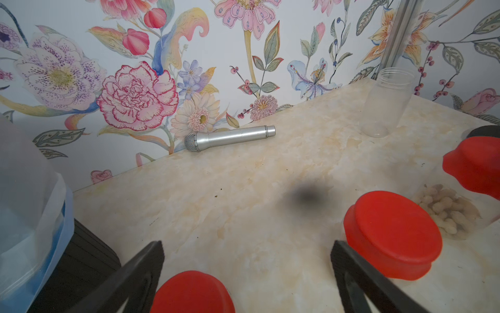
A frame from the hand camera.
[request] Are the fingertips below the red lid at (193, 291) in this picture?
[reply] No.
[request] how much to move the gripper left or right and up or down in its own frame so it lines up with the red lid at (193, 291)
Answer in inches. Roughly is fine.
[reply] The sideways and vertical offset from the gripper's axis to the red lid at (193, 291) is 2 in left and 3 in down.
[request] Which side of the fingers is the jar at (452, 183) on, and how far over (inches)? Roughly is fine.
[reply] Roughly 10 in right for the jar at (452, 183).
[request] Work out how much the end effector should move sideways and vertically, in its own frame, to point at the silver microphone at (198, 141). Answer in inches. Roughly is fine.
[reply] In the end effector's frame, pointing the fingers straight at the silver microphone at (198, 141) calls for a shift of 5 in left and 3 in down.
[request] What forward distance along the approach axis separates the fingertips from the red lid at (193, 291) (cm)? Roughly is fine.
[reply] Still 2 cm.
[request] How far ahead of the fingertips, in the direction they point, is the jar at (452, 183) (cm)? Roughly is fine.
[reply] 11 cm or so.
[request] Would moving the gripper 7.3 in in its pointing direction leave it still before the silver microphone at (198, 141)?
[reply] yes
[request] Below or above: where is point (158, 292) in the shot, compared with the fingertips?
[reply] In the shot, point (158, 292) is below the fingertips.
